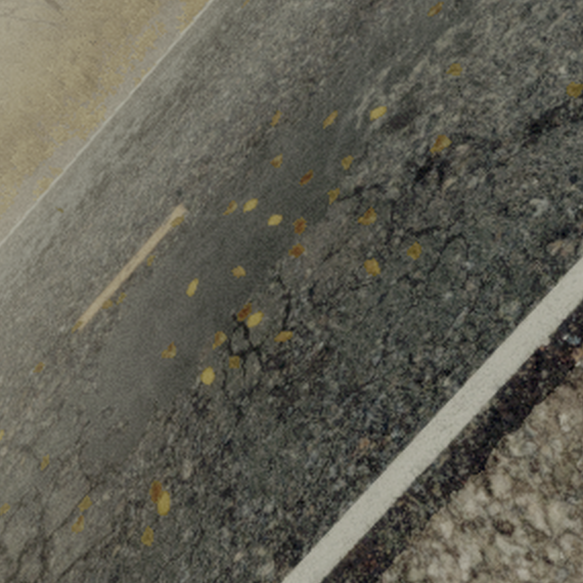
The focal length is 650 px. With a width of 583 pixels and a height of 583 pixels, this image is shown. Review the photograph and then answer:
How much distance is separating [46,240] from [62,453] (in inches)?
136

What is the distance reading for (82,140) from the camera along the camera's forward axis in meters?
9.98

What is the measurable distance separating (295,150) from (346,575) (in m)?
3.32

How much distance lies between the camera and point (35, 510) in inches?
217

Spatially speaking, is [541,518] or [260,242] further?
[260,242]

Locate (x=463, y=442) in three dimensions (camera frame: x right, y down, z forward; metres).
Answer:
(0.91, 0.78, 3.35)

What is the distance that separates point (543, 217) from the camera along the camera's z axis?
3563mm

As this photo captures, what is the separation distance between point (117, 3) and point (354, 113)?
776 centimetres

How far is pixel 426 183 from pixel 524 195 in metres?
0.75

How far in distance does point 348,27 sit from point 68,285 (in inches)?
152

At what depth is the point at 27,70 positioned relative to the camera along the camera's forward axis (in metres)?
12.6

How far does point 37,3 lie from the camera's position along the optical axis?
13.4m

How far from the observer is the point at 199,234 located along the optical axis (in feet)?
19.2

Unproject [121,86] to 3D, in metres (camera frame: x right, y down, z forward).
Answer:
(-2.47, -3.07, 10.02)

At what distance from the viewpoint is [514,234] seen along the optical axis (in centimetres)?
364

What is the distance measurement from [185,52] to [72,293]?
3.50 metres

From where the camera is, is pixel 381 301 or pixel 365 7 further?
pixel 365 7

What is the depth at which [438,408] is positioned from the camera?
11.5ft

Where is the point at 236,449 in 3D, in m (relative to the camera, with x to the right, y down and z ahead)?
(-0.33, 1.01, 4.36)

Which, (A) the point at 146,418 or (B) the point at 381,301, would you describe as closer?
(B) the point at 381,301

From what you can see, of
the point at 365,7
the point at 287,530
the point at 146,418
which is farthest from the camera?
the point at 365,7

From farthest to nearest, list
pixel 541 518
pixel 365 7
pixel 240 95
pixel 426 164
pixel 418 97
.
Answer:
1. pixel 240 95
2. pixel 365 7
3. pixel 418 97
4. pixel 426 164
5. pixel 541 518

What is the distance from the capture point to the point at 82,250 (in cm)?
733
